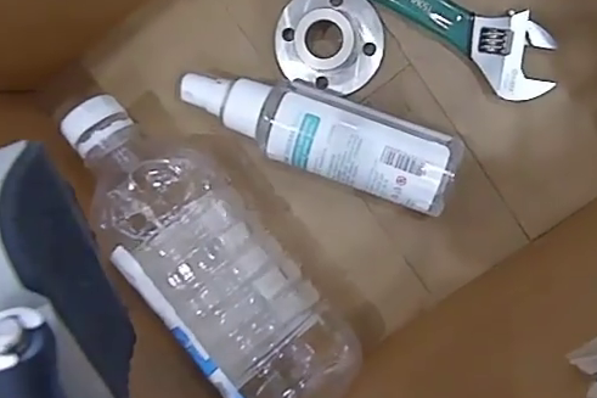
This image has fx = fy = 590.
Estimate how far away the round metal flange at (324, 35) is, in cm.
30.3
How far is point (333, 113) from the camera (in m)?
0.271
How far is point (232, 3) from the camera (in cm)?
30.7
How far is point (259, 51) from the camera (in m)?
0.309
